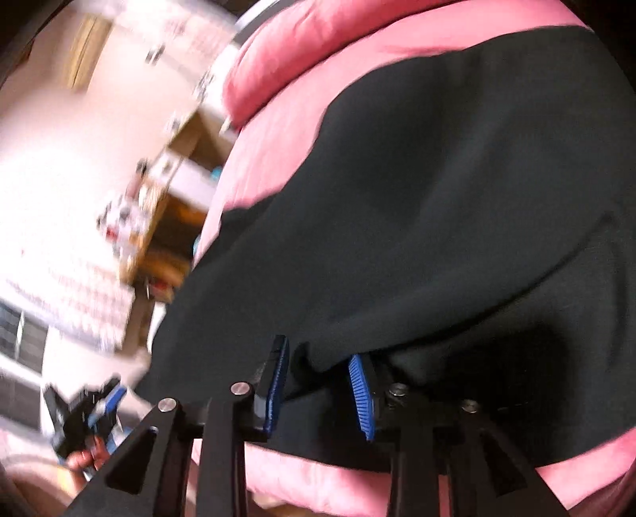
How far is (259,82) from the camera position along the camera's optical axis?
1.706 ft

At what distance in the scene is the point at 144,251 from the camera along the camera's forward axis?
108.3cm

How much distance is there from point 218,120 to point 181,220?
1.12 meters

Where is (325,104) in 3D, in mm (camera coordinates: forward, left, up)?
(311, -15, 270)

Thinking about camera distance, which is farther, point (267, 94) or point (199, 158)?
point (199, 158)

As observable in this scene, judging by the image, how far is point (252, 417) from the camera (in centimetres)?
6.4

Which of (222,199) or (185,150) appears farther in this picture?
(185,150)

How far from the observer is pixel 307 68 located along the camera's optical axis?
49.2 centimetres

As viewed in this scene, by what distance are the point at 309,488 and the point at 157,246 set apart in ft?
5.56

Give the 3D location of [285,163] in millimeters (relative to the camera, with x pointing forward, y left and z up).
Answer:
(313, 43, 159)

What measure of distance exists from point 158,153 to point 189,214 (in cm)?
109.1

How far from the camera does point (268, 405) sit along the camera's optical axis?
0.220ft

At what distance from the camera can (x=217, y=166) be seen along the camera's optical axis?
2208 millimetres

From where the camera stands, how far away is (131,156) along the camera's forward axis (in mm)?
1541

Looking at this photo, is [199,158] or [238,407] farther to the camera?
[199,158]

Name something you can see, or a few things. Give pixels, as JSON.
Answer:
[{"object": "pants", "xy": [437, 207]}]

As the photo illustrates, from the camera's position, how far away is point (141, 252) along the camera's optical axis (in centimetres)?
107.4

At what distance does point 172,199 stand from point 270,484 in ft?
5.30
